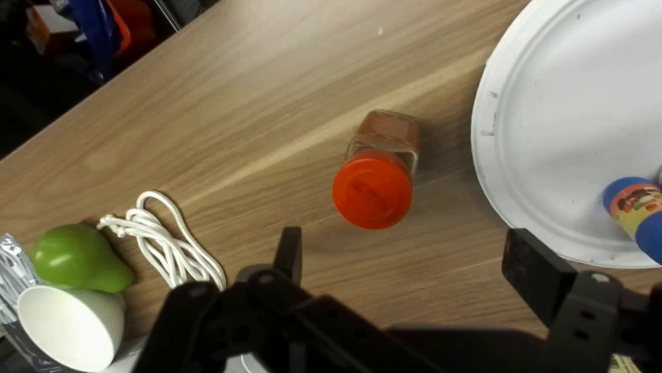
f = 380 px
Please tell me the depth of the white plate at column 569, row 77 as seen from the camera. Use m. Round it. Somewhere near 0.25 metres.
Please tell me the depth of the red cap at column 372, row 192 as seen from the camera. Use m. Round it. Somewhere near 0.20 metres.
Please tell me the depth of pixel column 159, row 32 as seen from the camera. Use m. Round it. Somewhere near 1.33 metres.
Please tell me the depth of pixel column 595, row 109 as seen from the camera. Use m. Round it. Somewhere near 0.26 metres.
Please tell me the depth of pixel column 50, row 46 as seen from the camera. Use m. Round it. Somewhere near 1.08 metres.
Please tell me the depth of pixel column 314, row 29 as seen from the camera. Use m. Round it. Somewhere near 0.28 metres.
